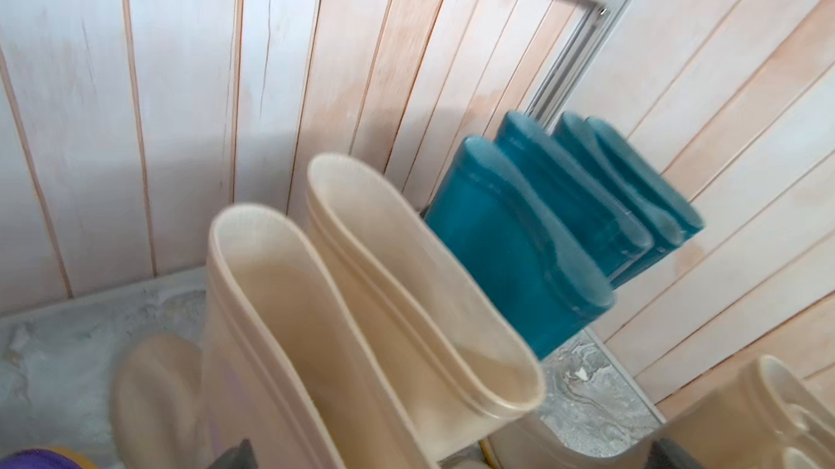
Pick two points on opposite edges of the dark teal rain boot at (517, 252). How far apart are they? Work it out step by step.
Physical size ≈ 14.0 cm
Opposite edges: (449, 169), (581, 328)
Size in pixels = √((581 - 449)² + (328 - 169)²) = 207 px
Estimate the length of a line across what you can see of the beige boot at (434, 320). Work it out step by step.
Physical size ≈ 15.7 cm
Opposite edges: (346, 156), (494, 430)
Size in pixels = √((494 - 346)² + (430 - 156)²) = 311 px
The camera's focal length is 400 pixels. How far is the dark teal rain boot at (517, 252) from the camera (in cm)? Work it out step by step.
Depth = focal length × physical size / size in pixels = 400 × 14.0 / 207 = 27.1 cm
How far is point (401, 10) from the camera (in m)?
0.406
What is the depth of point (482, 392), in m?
0.178
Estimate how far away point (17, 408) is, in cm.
31.0
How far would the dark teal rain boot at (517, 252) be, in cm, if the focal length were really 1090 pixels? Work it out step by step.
Depth = focal length × physical size / size in pixels = 1090 × 14.0 / 207 = 73.7 cm
